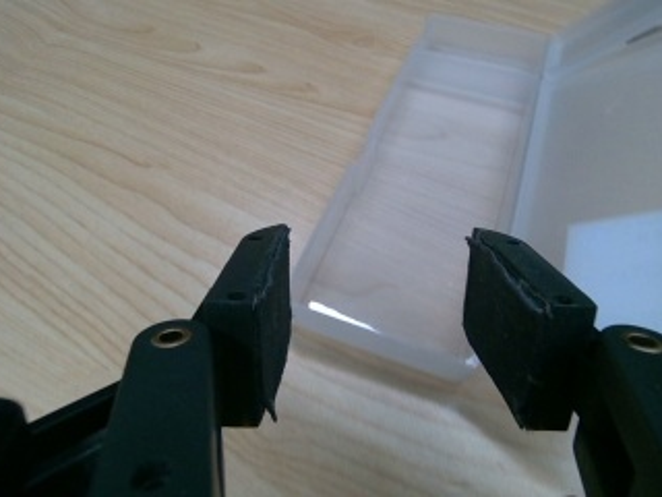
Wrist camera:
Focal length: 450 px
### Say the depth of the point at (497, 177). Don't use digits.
twenty-two centimetres

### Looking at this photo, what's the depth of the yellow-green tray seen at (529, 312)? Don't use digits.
no yellow-green tray in view

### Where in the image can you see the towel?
not found

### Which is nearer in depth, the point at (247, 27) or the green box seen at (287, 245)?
no green box in this image

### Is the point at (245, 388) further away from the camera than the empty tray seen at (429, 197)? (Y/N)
N

